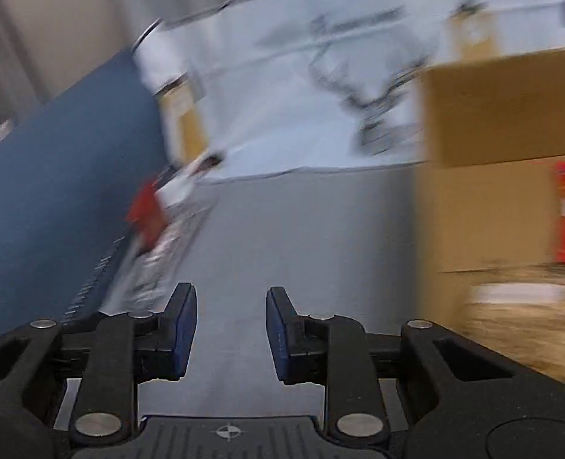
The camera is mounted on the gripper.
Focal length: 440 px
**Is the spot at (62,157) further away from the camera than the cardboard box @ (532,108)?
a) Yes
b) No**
a

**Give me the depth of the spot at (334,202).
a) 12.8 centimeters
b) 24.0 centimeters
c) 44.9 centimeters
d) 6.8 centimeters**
c

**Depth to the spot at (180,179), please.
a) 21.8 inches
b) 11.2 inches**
a

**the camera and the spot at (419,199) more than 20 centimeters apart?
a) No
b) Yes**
b

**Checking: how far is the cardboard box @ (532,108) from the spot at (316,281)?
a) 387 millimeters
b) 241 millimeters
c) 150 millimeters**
b

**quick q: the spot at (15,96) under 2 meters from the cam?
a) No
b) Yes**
b

